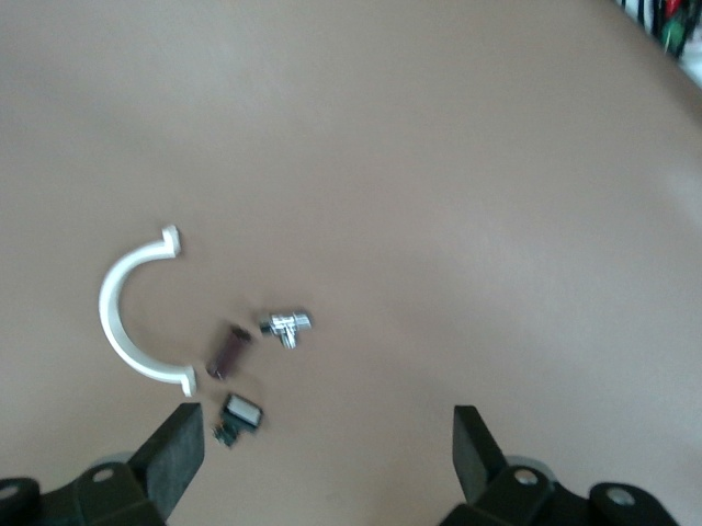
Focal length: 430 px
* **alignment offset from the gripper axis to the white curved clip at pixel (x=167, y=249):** 0.20 m left / 0.06 m up
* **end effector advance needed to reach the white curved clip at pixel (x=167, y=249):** 0.31 m
